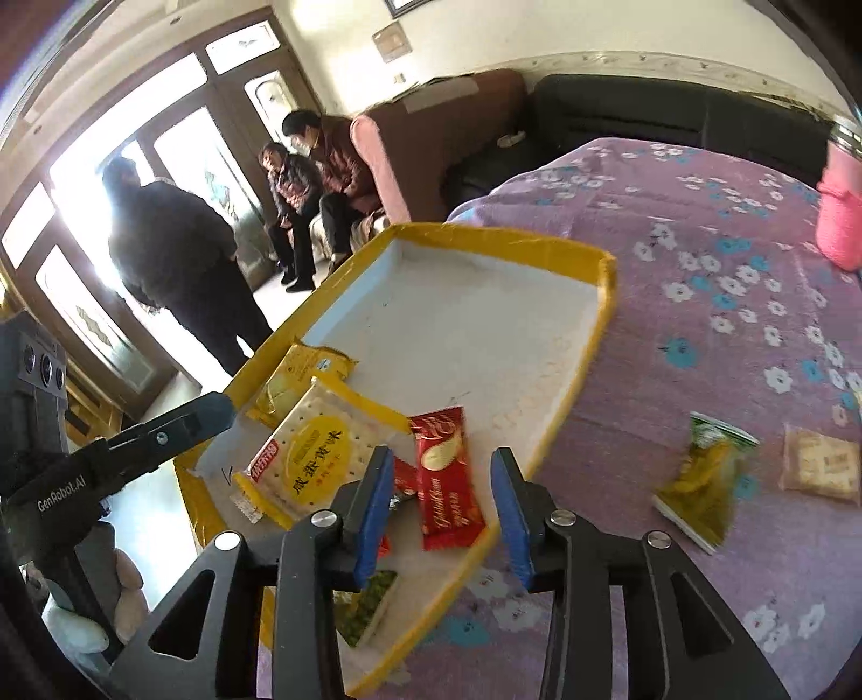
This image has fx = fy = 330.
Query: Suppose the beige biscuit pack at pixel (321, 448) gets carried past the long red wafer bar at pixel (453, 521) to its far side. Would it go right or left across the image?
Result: Right
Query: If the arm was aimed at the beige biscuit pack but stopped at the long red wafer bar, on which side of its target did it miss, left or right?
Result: Right
